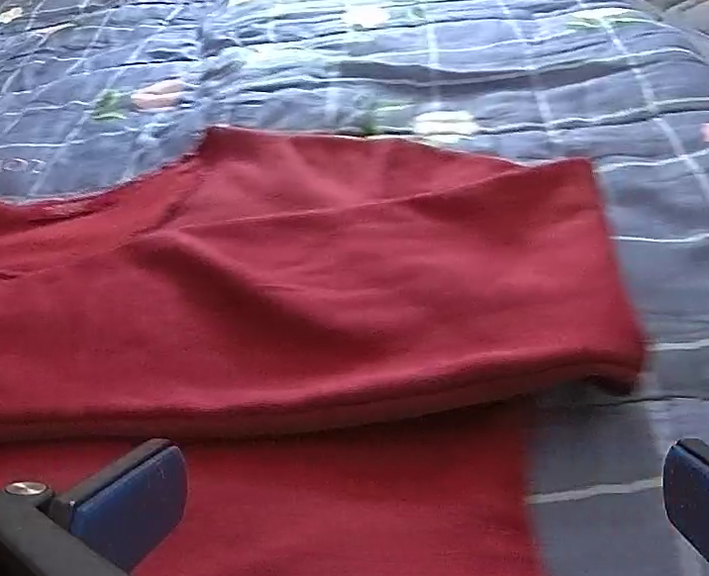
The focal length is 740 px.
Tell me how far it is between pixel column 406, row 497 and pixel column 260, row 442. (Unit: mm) It comes to 54 millimeters.
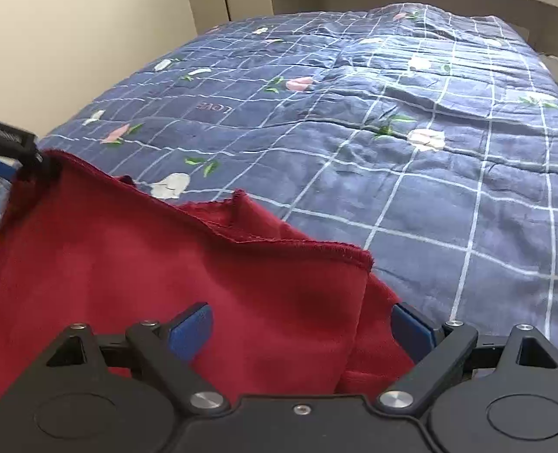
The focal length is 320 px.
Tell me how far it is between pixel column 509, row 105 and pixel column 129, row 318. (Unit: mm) It comes to 458 millimeters.
